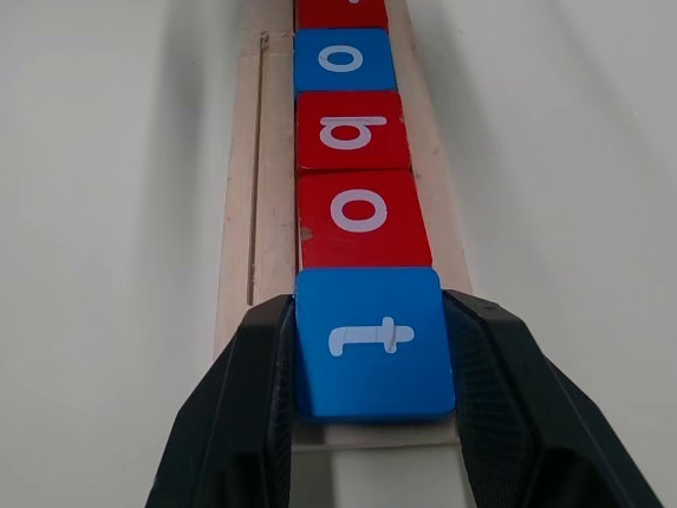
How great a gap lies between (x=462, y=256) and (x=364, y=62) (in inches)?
2.78

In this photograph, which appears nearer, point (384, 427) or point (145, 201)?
point (384, 427)

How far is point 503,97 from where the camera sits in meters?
0.164

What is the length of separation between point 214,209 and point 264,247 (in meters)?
0.023

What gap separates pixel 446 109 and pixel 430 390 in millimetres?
106

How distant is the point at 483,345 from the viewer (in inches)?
2.98

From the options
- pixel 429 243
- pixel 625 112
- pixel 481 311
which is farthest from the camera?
pixel 625 112

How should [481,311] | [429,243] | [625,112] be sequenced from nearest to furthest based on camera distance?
[481,311] → [429,243] → [625,112]

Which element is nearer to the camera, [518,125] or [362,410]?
[362,410]

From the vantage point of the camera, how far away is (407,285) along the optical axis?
0.094 metres

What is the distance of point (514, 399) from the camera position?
6.5 centimetres

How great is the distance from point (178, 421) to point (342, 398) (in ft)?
0.103

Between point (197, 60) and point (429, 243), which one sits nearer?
point (429, 243)

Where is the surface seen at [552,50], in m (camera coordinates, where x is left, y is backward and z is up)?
(-0.081, -0.179, 0.077)

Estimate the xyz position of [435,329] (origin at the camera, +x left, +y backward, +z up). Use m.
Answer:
(-0.019, -0.091, -0.015)

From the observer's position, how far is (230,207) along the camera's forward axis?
0.424ft

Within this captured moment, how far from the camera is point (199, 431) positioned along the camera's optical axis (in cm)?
6.1

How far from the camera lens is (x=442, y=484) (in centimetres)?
9.9

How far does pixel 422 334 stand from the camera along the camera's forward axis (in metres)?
0.090

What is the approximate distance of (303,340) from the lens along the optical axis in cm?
8.9

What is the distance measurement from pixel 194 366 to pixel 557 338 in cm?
9.2

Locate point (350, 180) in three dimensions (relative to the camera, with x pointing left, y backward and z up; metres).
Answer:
(-0.003, -0.123, 0.019)
